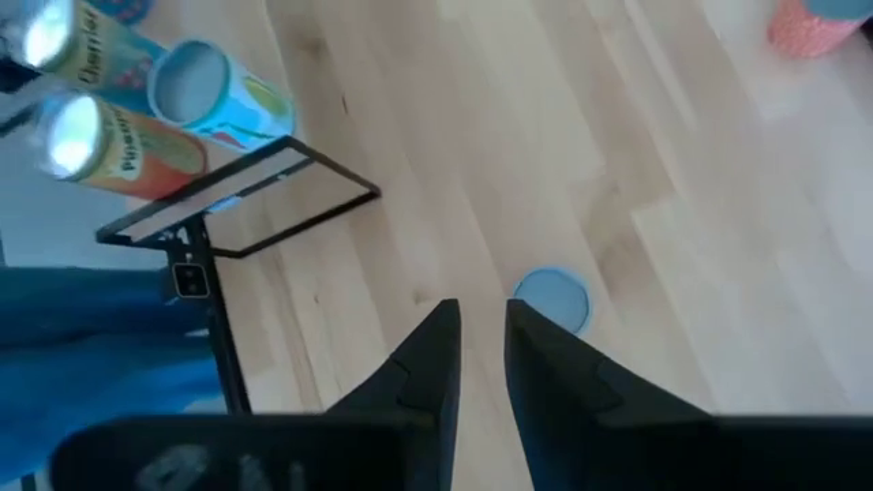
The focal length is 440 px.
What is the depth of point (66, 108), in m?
0.311
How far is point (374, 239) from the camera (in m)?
0.503
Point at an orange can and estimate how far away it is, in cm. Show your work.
Pixel: (111, 149)
Endpoints: (102, 188), (131, 113)
Apparent span = √((131 − 102)² + (188 − 113)²) = 80 px
True span ≈ 6.0 cm
Distance = focal length × true span ÷ apparent span = 440 × 6.0 ÷ 80 = 33.0 cm
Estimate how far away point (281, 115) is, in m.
0.358
